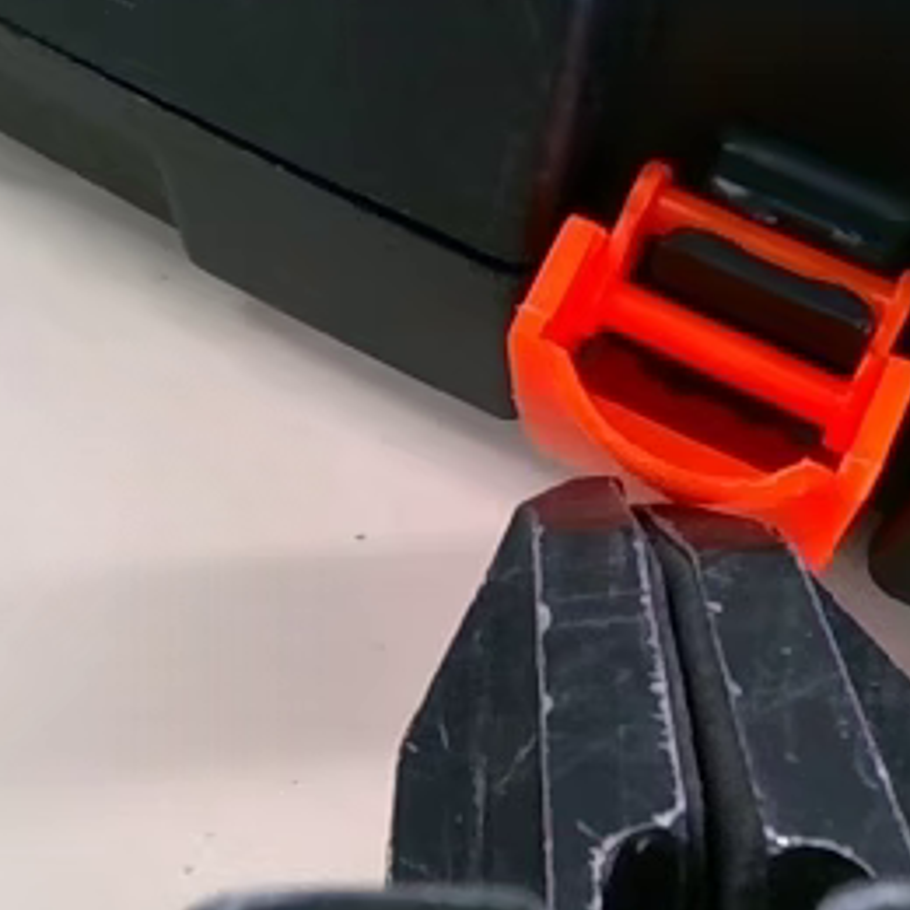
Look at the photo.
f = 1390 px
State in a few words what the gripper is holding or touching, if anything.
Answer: Apparently touching the latch's edge
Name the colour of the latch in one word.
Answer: Orange
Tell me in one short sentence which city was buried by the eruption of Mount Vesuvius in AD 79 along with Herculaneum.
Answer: Pompeii was buried along with Herculaneum.
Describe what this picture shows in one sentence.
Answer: A scuffed black gripper with its jaws nearly closed is next to an orange latch on a dark case that sits on a pale surface.
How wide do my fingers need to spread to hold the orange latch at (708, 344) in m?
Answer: 0.028 meters
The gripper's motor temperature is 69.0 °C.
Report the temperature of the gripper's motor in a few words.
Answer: 69.0 °C
